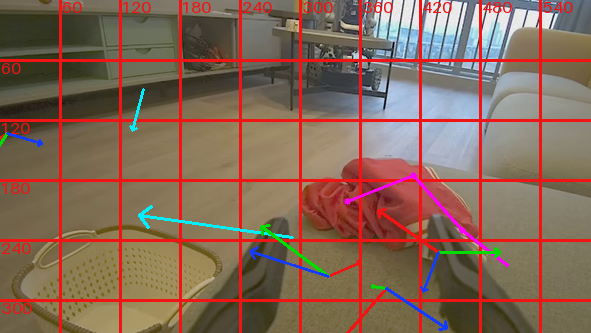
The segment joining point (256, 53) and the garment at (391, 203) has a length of 264 centimeters.
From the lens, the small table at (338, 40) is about 216 centimeters away.
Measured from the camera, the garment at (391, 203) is 33 centimeters away.
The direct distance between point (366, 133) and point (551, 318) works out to 177 centimeters.
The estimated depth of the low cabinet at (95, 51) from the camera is 188 centimeters.
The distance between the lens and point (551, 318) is 25 centimeters.
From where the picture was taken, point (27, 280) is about 64 centimeters away.
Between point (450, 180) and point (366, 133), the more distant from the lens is point (366, 133).
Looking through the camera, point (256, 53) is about 279 centimeters away.
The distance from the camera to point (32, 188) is 125 centimeters.
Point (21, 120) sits 188 centimeters from the camera.
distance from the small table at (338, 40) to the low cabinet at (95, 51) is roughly 125 centimeters
